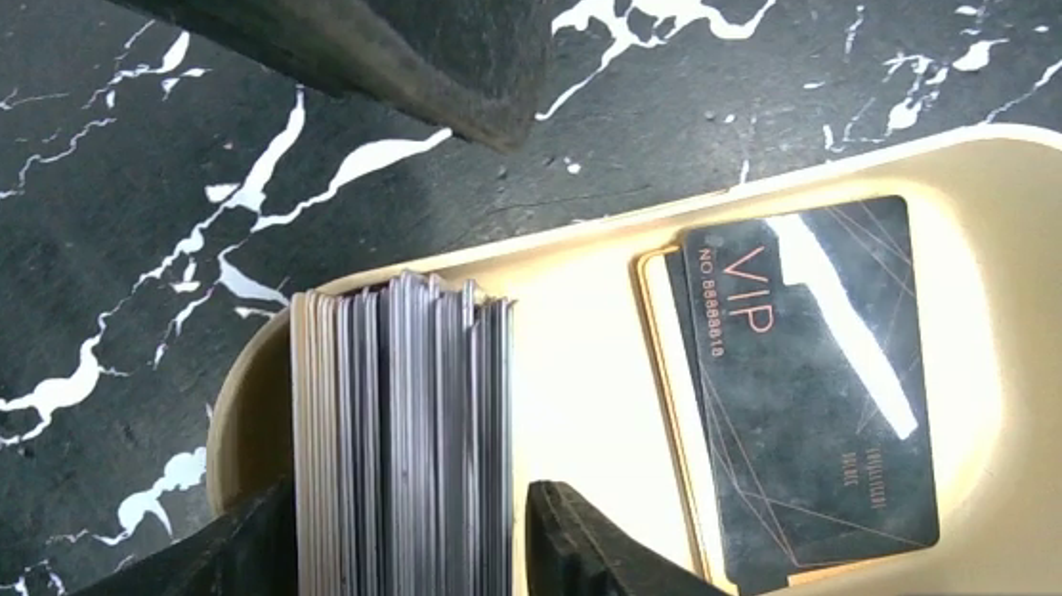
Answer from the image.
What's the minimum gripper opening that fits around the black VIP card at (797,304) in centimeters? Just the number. 5.5
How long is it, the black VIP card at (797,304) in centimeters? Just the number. 8.6
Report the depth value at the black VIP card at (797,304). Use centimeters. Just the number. 17.8
